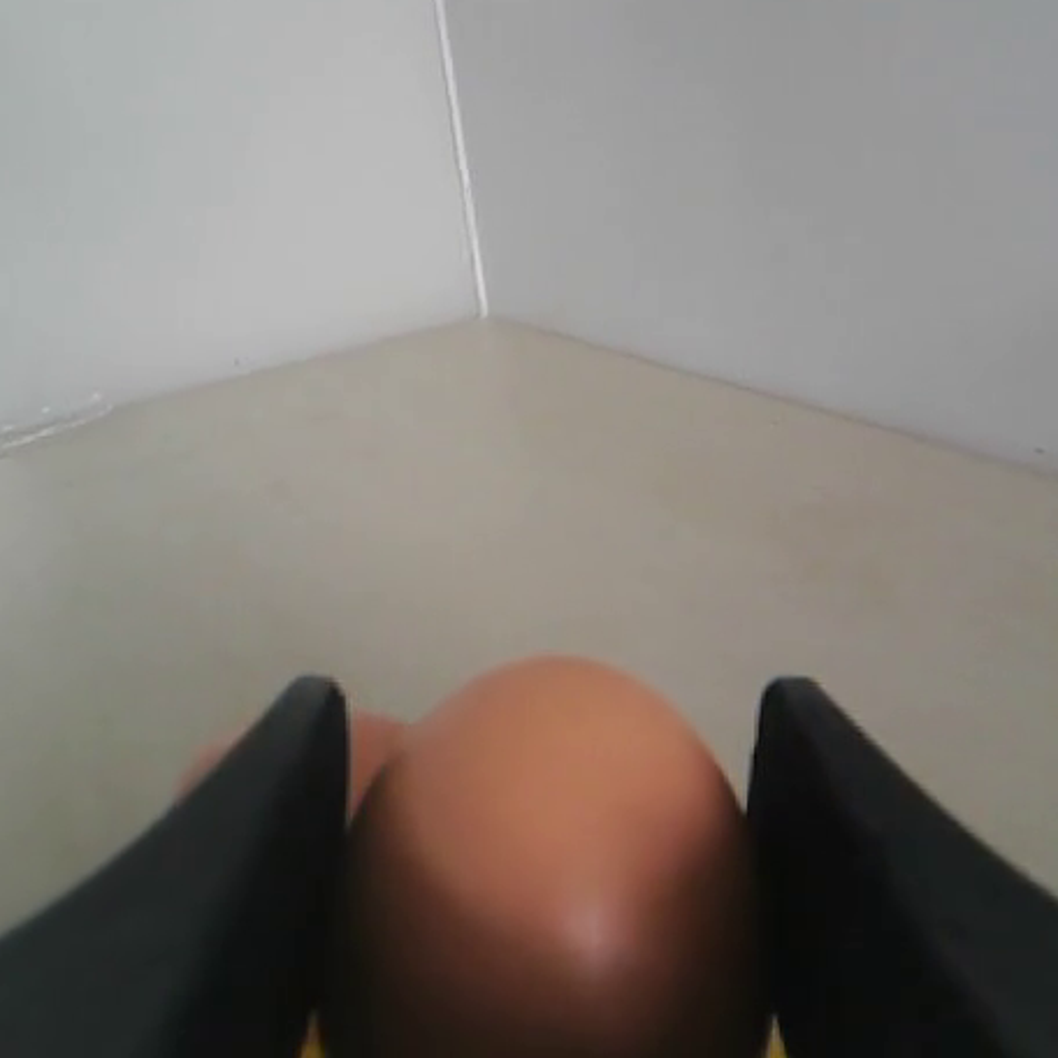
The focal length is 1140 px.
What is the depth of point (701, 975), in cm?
9.6
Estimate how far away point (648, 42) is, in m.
0.493
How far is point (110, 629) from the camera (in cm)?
36.0
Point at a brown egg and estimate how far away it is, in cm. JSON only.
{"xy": [553, 887], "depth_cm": 9.2}
